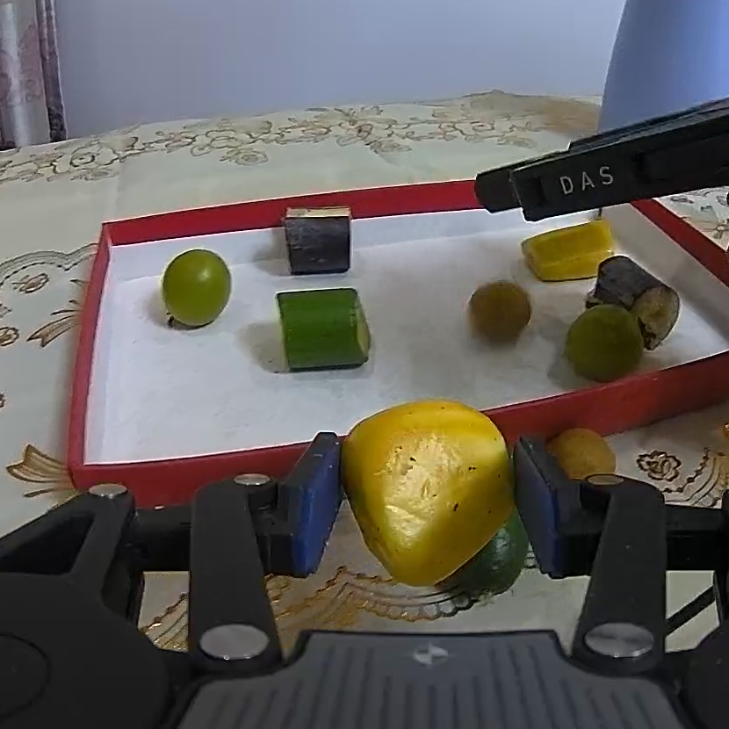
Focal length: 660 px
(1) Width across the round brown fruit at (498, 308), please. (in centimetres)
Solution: Approximately 3.1 centimetres
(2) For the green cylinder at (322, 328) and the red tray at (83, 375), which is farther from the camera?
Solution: The green cylinder
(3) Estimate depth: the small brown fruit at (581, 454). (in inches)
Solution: Approximately 8.7 inches
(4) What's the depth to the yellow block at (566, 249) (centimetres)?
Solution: Approximately 35.3 centimetres
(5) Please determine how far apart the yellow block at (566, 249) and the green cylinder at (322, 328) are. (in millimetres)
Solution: Approximately 153 millimetres
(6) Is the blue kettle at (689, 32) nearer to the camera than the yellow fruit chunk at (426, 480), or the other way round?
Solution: The yellow fruit chunk
